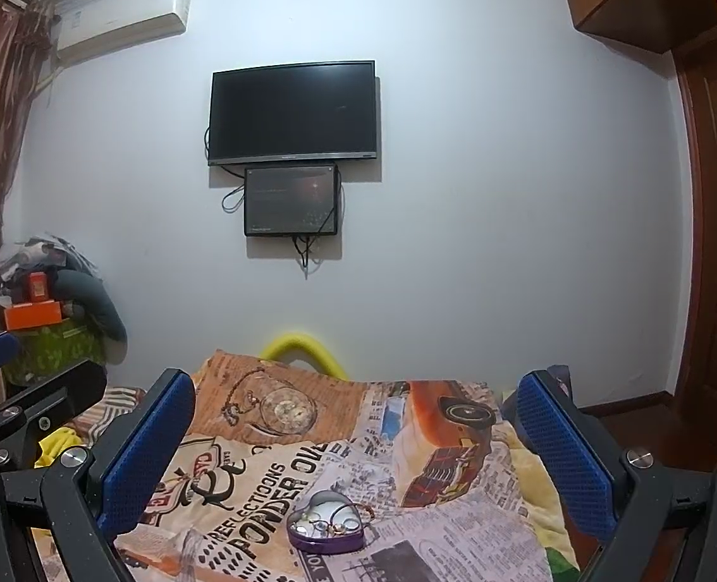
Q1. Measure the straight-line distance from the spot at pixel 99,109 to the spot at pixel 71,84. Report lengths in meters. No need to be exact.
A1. 0.3 m

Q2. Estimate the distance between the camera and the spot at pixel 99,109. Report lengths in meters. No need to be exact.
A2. 1.6 m

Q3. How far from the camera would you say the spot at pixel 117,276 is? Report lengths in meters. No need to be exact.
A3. 1.7 m

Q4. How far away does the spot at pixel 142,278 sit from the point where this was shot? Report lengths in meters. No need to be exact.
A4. 1.7 m

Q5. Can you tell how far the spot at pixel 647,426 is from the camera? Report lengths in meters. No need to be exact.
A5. 1.6 m

